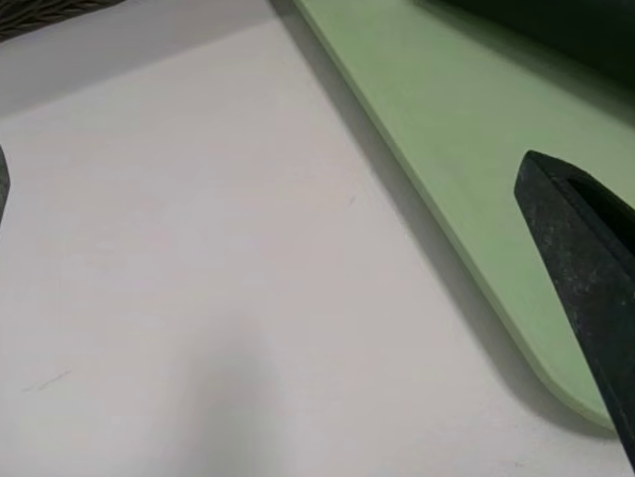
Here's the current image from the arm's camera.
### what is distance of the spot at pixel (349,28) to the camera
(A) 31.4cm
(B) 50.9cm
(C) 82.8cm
(A)

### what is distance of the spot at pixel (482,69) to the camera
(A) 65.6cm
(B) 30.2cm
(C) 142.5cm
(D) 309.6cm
(B)

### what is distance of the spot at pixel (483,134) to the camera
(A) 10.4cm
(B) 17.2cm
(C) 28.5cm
(C)

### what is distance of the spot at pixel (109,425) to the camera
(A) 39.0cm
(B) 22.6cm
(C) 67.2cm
(B)

